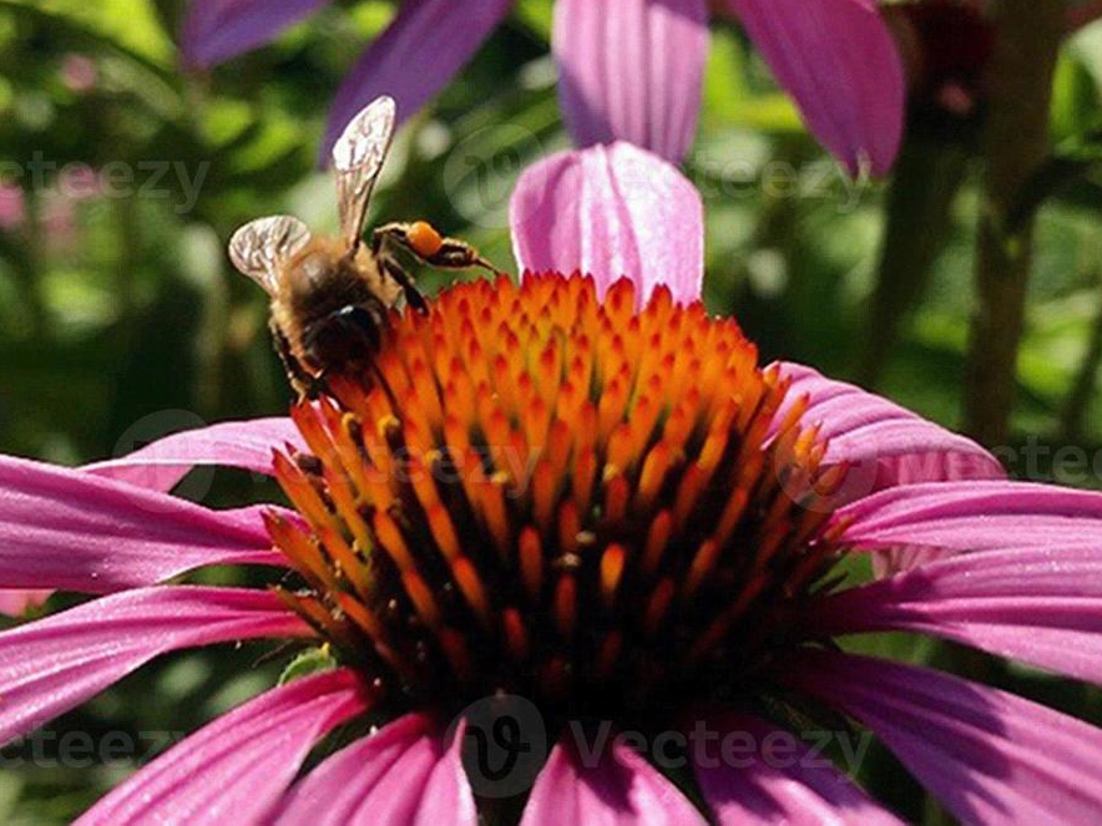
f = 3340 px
Question: Estimate the flower disc florets at pixel (556,505)'s real width, not how big it looks in the image.
A: 3.4 cm B: 1.9 cm
Answer: A

Question: I'd like to know the distance between the honey bee at pixel (342,264) and the flower disc florets at pixel (556,505).
A: 0.6 cm B: 1.3 cm C: 2.6 cm
Answer: C

